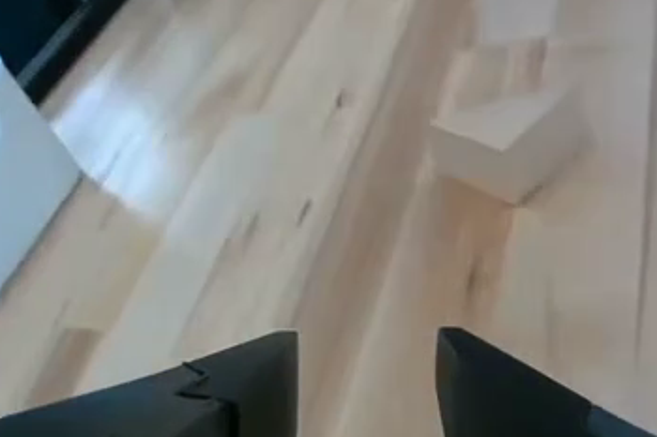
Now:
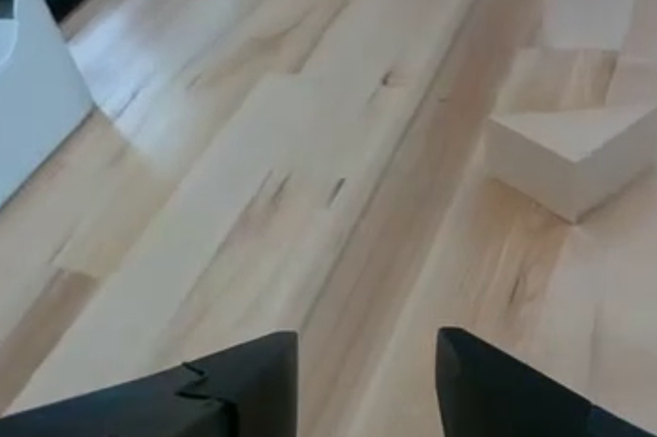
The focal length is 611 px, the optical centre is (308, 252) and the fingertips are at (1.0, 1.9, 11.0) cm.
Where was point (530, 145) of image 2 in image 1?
[463, 141]
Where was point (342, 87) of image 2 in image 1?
[301, 115]
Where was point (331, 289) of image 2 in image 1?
[309, 301]
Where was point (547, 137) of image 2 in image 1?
[476, 132]
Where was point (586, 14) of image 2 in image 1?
[515, 6]
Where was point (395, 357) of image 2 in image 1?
[373, 353]
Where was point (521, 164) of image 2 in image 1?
[462, 158]
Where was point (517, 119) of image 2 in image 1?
[453, 118]
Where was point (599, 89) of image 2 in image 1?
[533, 75]
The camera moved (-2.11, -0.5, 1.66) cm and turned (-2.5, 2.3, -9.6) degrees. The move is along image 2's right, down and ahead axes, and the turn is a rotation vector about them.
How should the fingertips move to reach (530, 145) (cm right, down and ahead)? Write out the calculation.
Match in image 1: (463, 141)
Lens distortion: small
Without the rotation = (463, 141) rotated by (2.5, -2.3, 9.6) degrees = (457, 140)
Shift in x = 457 − 530 = -73 px
Pixels from centre = 457 − 308 = 149 px
Depth = (focal length × move right − pixels from centre × move ahead) ÷ shift = (611 × (-2.11) − 149 × 1.66) ÷ (-73) = (-1289.21 − 247.34) ÷ (-73) = -1536.55 ÷ (-73) = 21.0 cm
Right of the camera = (x − centre x) × depth ÷ focal length = (530 − 308) × 21.0 ÷ 611 = 7.6 cm
Down from the camera = (y − centre y) × depth ÷ focal length = (145 − 252) × 21.0 ÷ 611 = -3.7 cm
Offset = (right, down, depth) − fingertips = (7.6, -3.7, 21.0) − (1.0, 1.9, 11.0) = (6.6, -5.6, 10.0) cm
Is that point where the fingertips would close? no
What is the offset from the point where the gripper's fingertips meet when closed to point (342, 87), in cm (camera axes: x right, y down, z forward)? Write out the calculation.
Match in image 1: (301, 115)
Lens distortion: small
Without the rotation = (301, 115) rotated by (2.5, -2.3, 9.6) degrees = (302, 85)
Shift in x = 302 − 342 = -40 px
Pixels from centre = 302 − 308 = -6 px
Depth = (focal length × move right − pixels from centre × move ahead) ÷ shift = (611 × (-2.11) − (-6) × 1.66) ÷ (-40) = (-1289.21 − (-9.96)) ÷ (-40) = -1279.25 ÷ (-40) = 32.0 cm
Right of the camera = (x − centre x) × depth ÷ focal length = (342 − 308) × 32.0 ÷ 611 = 1.8 cm
Down from the camera = (y − centre y) × depth ÷ focal length = (87 − 252) × 32.0 ÷ 611 = -8.6 cm
Offset = (right, down, depth) − fingertips = (1.8, -8.6, 32.0) − (1.0, 1.9, 11.0) = (0.8, -10.5, 21.0) cm
Is that point where the fingertips would close? no
